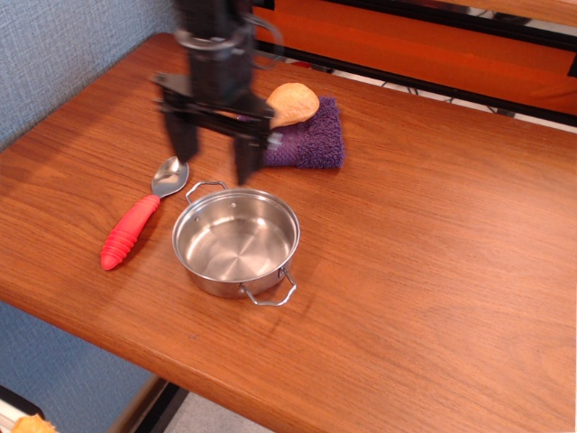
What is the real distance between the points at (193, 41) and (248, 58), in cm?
5.0
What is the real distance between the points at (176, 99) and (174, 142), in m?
0.03
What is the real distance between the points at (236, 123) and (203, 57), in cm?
5.5
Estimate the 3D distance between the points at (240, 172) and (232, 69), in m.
0.07
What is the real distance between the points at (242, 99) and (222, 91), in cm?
1.8
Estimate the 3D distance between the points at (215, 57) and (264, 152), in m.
0.09
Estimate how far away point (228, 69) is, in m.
0.36
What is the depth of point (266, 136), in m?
0.38
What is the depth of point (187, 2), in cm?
33.3
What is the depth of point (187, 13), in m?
0.34
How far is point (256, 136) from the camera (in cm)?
38.1
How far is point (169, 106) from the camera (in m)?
0.40
